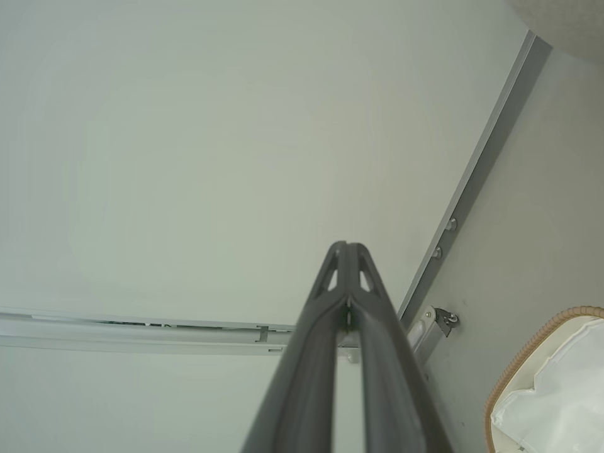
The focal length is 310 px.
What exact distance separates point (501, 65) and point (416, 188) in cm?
29.1

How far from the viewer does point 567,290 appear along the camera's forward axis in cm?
46.2

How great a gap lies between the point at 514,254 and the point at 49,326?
109.4cm

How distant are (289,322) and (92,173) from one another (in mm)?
616

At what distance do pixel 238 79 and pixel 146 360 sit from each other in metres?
0.664

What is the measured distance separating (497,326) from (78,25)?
3.103ft

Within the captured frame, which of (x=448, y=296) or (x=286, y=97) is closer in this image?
(x=286, y=97)

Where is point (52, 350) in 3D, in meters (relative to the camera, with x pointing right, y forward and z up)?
(-0.567, 0.746, -0.282)

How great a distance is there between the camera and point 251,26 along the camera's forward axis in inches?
20.53

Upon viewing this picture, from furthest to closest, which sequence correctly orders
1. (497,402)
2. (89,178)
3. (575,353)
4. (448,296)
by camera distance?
(448,296) > (89,178) > (497,402) > (575,353)

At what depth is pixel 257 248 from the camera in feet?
2.568

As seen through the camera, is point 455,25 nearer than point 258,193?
Yes

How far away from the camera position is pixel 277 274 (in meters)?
0.831

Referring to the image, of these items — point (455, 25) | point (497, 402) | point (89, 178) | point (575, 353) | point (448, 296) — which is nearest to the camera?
point (575, 353)

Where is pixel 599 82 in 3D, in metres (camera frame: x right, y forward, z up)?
(0.486, 0.438, 0.237)

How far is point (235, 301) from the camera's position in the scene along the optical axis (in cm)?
88.4

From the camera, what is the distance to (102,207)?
2.290 ft

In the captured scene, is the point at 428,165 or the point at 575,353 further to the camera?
the point at 428,165

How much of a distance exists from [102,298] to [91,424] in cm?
31.8

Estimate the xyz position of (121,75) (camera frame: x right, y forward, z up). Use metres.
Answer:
(-0.311, 0.558, 0.261)

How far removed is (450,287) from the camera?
2.627 feet

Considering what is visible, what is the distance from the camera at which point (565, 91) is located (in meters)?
0.501

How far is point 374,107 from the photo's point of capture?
23.29 inches
